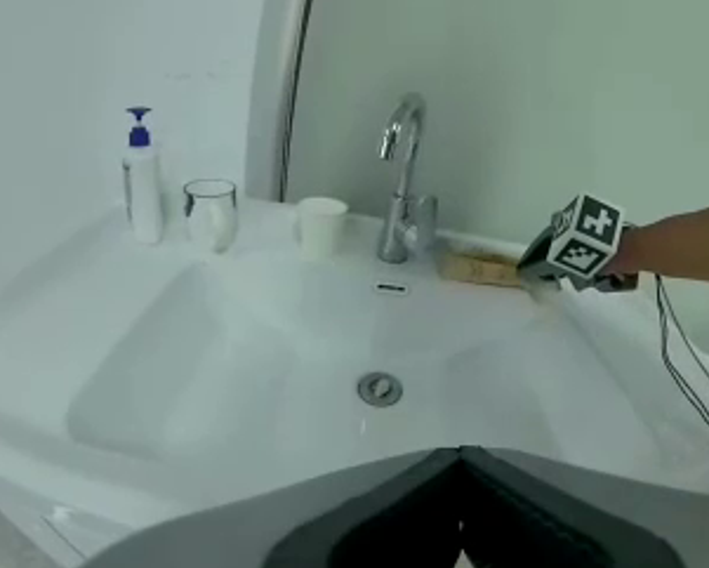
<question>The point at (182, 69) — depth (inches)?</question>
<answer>20.4 in</answer>
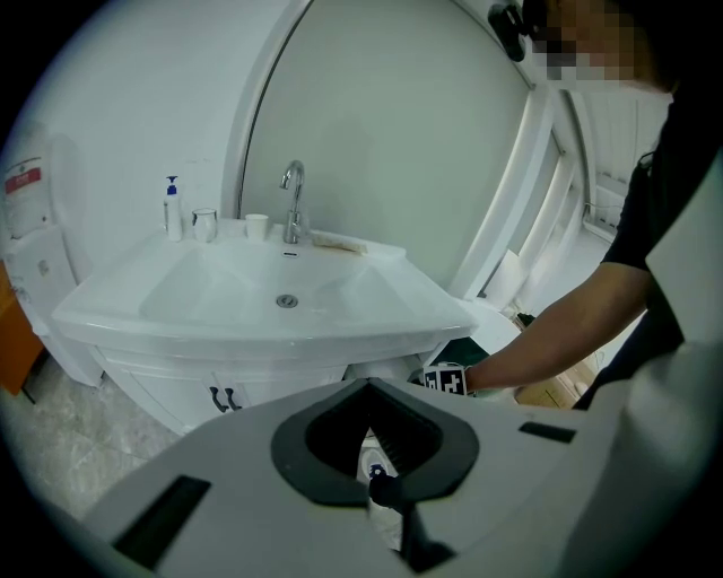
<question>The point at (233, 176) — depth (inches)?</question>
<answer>19.0 in</answer>
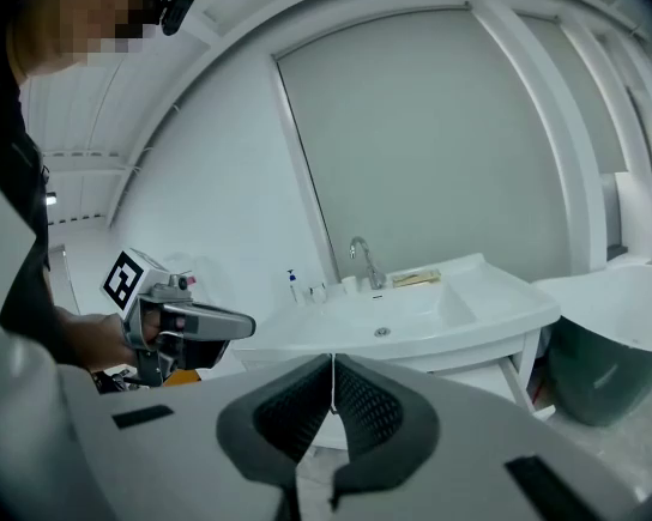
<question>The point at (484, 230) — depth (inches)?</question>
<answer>30.7 in</answer>
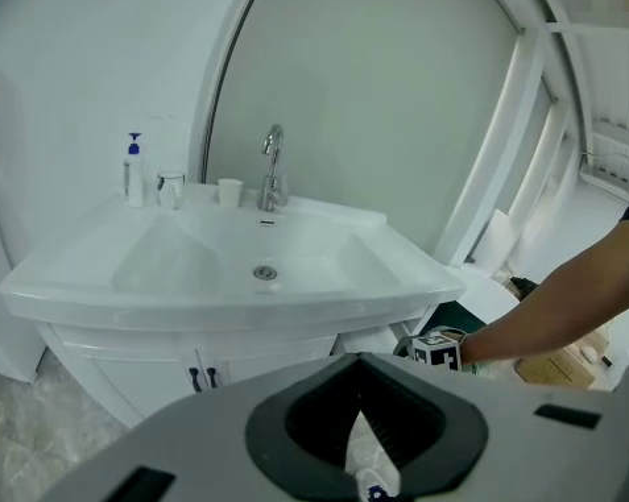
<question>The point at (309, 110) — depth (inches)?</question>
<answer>28.0 in</answer>
